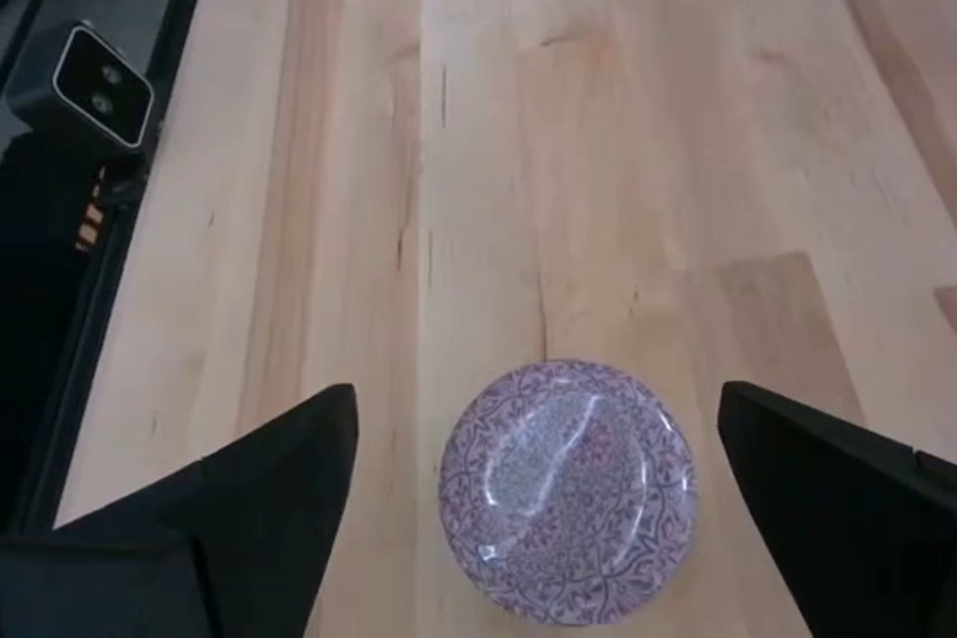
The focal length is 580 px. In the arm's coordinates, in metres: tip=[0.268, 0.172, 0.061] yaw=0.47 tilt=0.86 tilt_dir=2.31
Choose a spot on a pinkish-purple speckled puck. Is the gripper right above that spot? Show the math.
Pinkish-purple speckled puck: pixel (566, 481)
Going straight down, the gripper lands at: (586, 454)
Error right in the image ≈ -0.005 m
Error up in the image ≈ -0.006 m
Image right, in the arm's axes = (cos(yaw), sin(yaw)) = (cos(0.47), sin(0.47)) = (0.892, 0.453)
Image up, in the arm's axes = (-sin(yaw), cos(yaw)) = (-0.453, 0.892)
Move = error right · image right + error up · image up = -0.005 · (0.892, 0.453) + (-0.006) · (-0.453, 0.892) = (-0.002, -0.008) m
Goal = tip + move = (0.268, 0.172) + (-0.002, -0.008) = (0.266, 0.164) m
Distance to move = √((-0.002)² + (-0.008)²) = 0.008 m
Lined up (within 0.02 m)? 0.008 < 0.02, so yes
